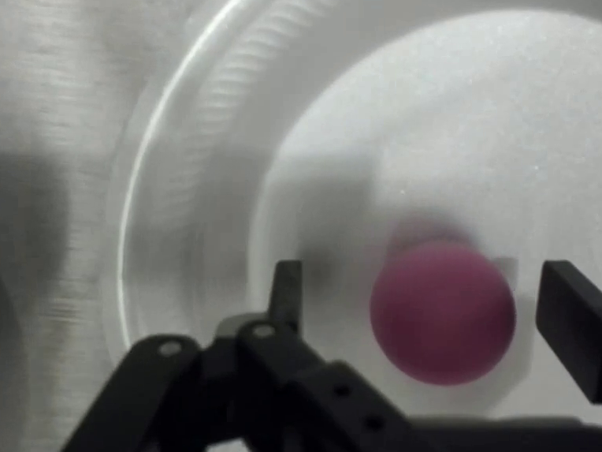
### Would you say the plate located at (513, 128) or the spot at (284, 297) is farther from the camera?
the plate located at (513, 128)

